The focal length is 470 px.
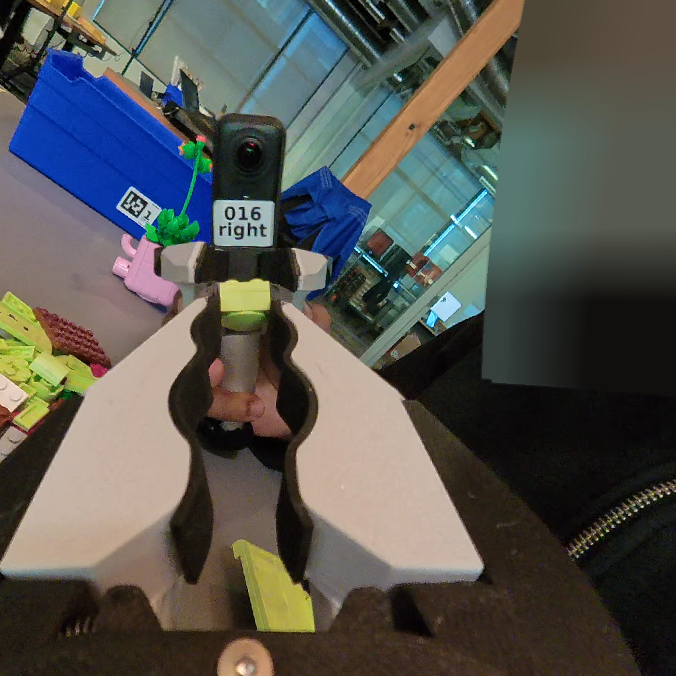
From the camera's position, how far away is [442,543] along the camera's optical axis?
7.1 centimetres

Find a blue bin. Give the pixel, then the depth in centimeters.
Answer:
[93,148], 43.9 centimeters

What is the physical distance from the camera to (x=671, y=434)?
23.2 cm

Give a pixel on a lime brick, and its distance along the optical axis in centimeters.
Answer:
(274, 589), 19.6 centimeters

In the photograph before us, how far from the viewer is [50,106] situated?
40.8cm

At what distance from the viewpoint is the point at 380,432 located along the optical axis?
89 mm

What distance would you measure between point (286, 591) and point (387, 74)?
545.1cm

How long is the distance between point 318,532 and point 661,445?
0.213m

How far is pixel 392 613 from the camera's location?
0.065m

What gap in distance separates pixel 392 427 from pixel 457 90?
3194 millimetres

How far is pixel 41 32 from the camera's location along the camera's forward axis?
3.855 metres

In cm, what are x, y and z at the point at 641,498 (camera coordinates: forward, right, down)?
(21.4, 11.7, 6.6)

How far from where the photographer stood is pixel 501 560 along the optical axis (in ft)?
0.229

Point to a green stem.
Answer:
(195,188)

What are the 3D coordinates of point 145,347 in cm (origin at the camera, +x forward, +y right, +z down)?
(10.2, -4.6, 0.3)

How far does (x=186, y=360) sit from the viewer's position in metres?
0.099
